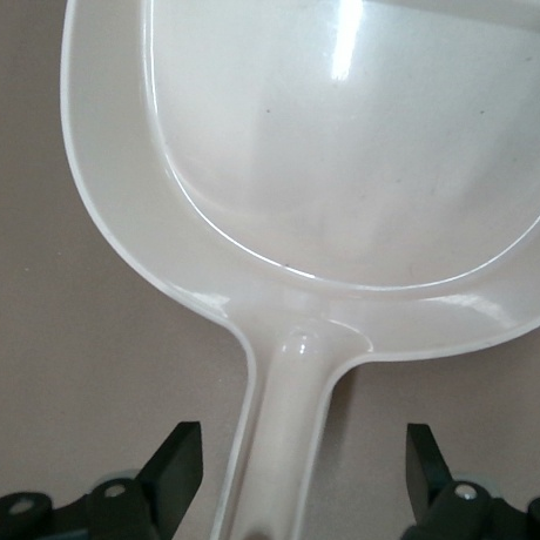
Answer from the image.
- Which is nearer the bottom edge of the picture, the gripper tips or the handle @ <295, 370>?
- the gripper tips
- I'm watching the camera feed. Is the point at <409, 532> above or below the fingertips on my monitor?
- below
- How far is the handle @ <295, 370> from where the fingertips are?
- approx 1.4 inches
